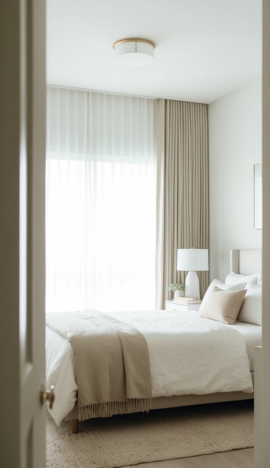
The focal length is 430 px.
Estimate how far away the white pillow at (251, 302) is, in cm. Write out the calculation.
Edge pixels: (257, 284), (248, 323)
Actual size ≈ 34.1 cm
Size in the image = √((257 − 248)² + (323 − 284)²) = 40 px
Distance from the camera = focal length × actual size ÷ size in the image = 430 × 34.1 ÷ 40 = 366.6 cm
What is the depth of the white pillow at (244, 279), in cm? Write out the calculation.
Edge pixels: (225, 278), (258, 278)
Actual size ≈ 34.7 cm
Size in the image = 258 − 225 = 33 px
Distance from the camera = focal length × actual size ÷ size in the image = 430 × 34.7 ÷ 33 = 452.2 cm
